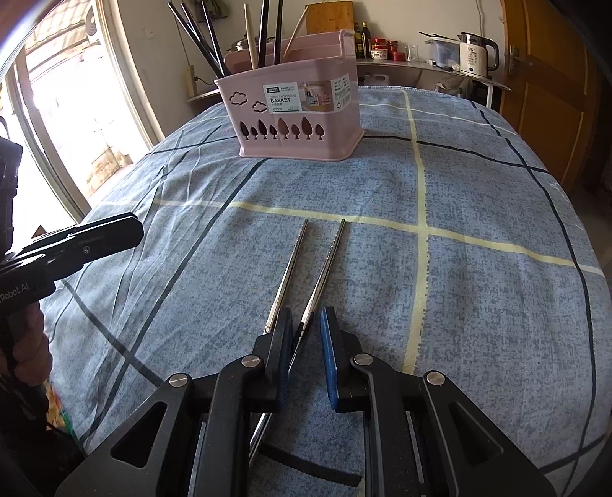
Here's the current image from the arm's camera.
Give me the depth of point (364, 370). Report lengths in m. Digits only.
0.072
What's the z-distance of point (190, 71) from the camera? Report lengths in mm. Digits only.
1003
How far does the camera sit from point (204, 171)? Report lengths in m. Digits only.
0.260
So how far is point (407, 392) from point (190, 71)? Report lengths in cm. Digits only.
171.1
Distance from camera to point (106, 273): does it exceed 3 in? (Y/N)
Y
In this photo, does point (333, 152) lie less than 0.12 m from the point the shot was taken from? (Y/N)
N
